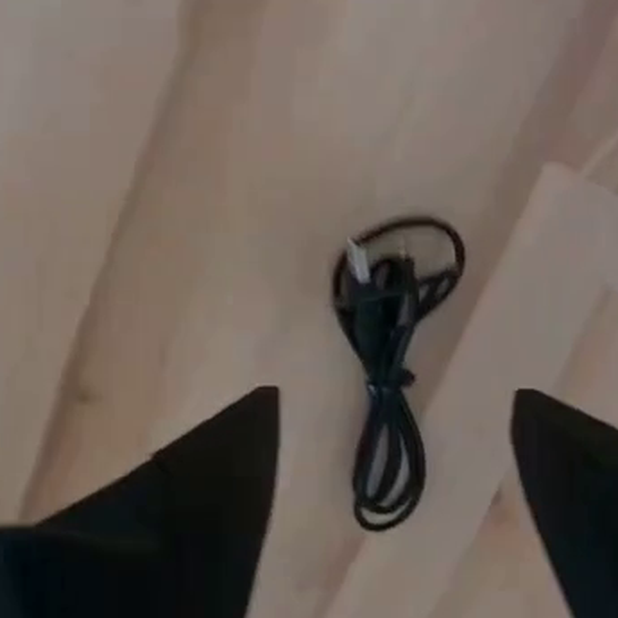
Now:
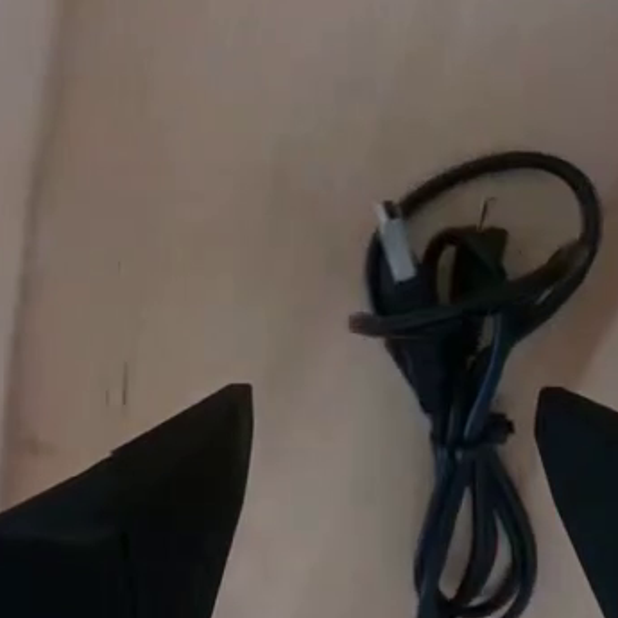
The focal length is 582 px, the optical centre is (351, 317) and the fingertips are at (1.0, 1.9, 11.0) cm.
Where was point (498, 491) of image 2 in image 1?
[405, 421]
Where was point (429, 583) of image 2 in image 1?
[360, 486]
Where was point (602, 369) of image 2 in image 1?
[467, 342]
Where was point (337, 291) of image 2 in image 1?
[305, 285]
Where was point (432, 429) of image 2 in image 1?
[366, 374]
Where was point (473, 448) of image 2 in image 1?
[392, 389]
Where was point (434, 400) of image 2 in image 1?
[369, 356]
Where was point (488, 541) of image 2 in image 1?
[395, 457]
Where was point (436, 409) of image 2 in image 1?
[370, 362]
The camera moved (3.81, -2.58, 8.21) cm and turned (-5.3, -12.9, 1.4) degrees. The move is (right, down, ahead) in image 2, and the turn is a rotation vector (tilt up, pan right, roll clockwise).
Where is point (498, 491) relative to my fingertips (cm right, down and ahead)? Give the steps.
Same point in image 1: (405, 421)
Lens distortion: small
With the camera's turn undone = (405, 421) rotated by (5.3, 12.9, -1.4) degrees = (543, 367)
Disparity in y = 367 - 491 = -124 px
Pixels from centre = 367 - 317 = 50 px
Depth = (focal length · move down - pixels from centre · move ahead) / disparity = (582 · (-2.58) - 50 · 8.21) / (-124) = (-1501.56 - 410.5) / (-124) = -1912.06 / (-124) = 15.4 cm
Right of the camera = (x - centre x) · depth / focal length = (498 - 351) · 15.4 / 582 = 3.9 cm
Down from the camera = (y - centre y) · depth / focal length = (491 - 317) · 15.4 / 582 = 4.6 cm
Offset = (right, down, depth) - fingertips = (3.9, 4.6, 15.4) - (1.0, 1.9, 11.0) = (2.9, 2.7, 4.4) cm
Would closing now pinch that exact spot? no
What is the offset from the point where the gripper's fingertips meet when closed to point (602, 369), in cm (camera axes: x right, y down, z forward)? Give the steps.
Same point in image 1: (467, 342)
Lens distortion: small
With the camera's turn undone = (467, 342) rotated by (5.3, 12.9, -1.4) degrees = (612, 283)
Disparity in y = 283 - 369 = -86 px
Pixels from centre = 283 - 317 = -34 px
Depth = (focal length · move down - pixels from centre · move ahead) / disparity = (582 · (-2.58) - (-34) · 8.21) / (-86) = (-1501.56 - (-279.14)) / (-86) = -1222.42 / (-86) = 14.2 cm
Right of the camera = (x - centre x) · depth / focal length = (602 - 351) · 14.2 / 582 = 6.1 cm
Down from the camera = (y - centre y) · depth / focal length = (369 - 317) · 14.2 / 582 = 1.3 cm
Offset = (right, down, depth) - fingertips = (6.1, 1.3, 14.2) - (1.0, 1.9, 11.0) = (5.1, -0.6, 3.2) cm
Would closing now pinch that exact spot? no
